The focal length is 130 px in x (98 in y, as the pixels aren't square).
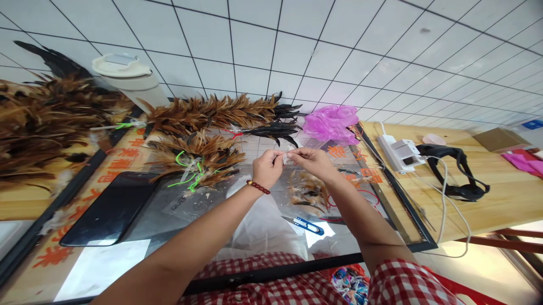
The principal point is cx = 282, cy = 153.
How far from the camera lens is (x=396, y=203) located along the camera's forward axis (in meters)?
0.400

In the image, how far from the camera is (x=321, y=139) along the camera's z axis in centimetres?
46.3

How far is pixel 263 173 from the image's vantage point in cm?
27.8

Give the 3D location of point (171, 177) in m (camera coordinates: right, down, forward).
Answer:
(-0.252, 0.071, 0.303)

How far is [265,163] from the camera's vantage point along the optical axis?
10.91 inches

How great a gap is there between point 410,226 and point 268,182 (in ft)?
1.403

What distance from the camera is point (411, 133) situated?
699 mm

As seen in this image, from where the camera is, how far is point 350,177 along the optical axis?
414 millimetres

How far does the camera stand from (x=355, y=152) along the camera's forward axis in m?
0.521

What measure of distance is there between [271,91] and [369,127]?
520 millimetres

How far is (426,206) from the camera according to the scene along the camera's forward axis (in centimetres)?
43.6

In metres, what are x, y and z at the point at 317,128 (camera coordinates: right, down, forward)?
(0.119, -0.113, 0.453)

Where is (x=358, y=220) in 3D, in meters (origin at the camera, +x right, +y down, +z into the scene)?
(0.149, 0.176, 0.265)

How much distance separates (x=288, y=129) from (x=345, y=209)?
0.312 metres

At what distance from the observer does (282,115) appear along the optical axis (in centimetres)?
47.8
